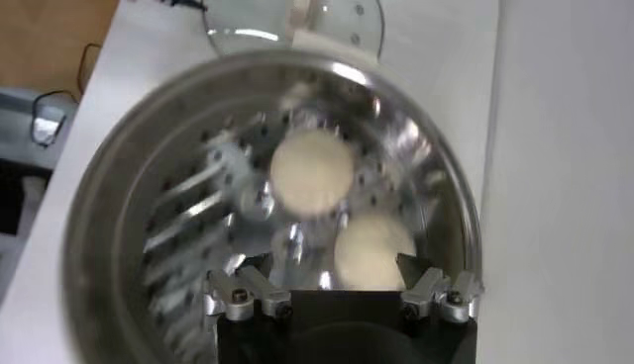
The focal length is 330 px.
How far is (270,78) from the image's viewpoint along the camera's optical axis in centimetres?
28.1

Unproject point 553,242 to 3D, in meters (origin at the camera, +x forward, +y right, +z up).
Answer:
(0.421, 0.305, -0.078)

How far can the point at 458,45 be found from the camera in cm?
56.7

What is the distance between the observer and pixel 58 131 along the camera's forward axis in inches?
34.04

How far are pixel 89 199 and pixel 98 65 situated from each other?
12.25 inches

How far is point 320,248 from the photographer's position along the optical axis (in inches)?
11.90

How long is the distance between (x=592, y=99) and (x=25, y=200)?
112.4cm

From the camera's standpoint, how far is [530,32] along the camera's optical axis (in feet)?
1.720

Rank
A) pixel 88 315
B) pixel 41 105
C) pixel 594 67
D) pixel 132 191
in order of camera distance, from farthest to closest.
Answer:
pixel 41 105
pixel 594 67
pixel 132 191
pixel 88 315

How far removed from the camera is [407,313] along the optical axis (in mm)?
148

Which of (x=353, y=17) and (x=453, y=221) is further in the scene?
(x=353, y=17)

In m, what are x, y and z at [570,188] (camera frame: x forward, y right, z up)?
(0.415, 0.322, -0.006)

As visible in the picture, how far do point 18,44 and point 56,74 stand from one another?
14.9cm

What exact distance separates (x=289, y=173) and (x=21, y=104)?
982 millimetres

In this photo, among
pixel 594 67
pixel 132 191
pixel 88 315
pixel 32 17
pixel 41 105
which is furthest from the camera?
pixel 32 17

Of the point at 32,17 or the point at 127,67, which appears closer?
the point at 127,67

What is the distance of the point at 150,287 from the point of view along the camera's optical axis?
0.878 ft

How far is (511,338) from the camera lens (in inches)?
16.91

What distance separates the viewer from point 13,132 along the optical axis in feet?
2.771

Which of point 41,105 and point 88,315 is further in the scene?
point 41,105

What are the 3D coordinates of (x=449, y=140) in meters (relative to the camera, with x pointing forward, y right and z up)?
(0.533, 0.212, 0.070)

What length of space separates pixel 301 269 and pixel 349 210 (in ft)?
0.232

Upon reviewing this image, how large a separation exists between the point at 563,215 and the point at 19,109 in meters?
1.220
